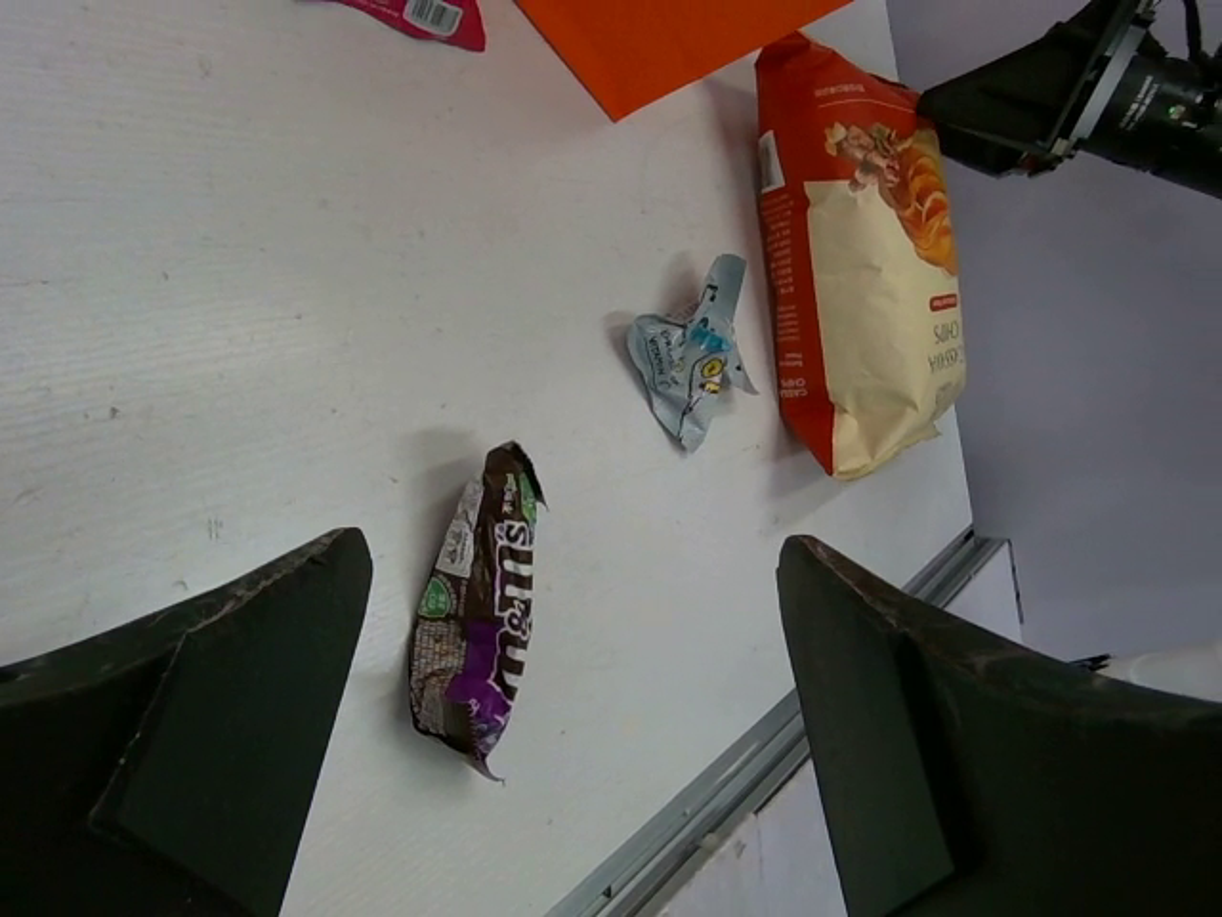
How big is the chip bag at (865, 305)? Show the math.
Actual size: about 23.7 cm
Endpoints: (839, 57), (883, 463)
Size in the image = sqrt((883 - 839)^2 + (463 - 57)^2) = 408 px
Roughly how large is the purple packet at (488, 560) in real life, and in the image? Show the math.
Actual size: about 10.9 cm
Endpoints: (447, 742), (515, 444)
Size in the image = sqrt((515 - 447)^2 + (742 - 444)^2) = 306 px
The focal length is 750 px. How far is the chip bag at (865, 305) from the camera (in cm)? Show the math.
Distance = focal length * actual size / size in the image = 750 * 23.7 / 408 = 43.6 cm
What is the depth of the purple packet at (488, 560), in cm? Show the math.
Distance = focal length * actual size / size in the image = 750 * 10.9 / 306 = 26.7 cm
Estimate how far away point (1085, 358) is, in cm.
67.4
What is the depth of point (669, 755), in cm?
38.7
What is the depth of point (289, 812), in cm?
11.4
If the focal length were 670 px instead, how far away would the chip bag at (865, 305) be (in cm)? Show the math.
Distance = focal length * actual size / size in the image = 670 * 23.7 / 408 = 38.9 cm
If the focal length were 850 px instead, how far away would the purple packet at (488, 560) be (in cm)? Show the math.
Distance = focal length * actual size / size in the image = 850 * 10.9 / 306 = 30.3 cm
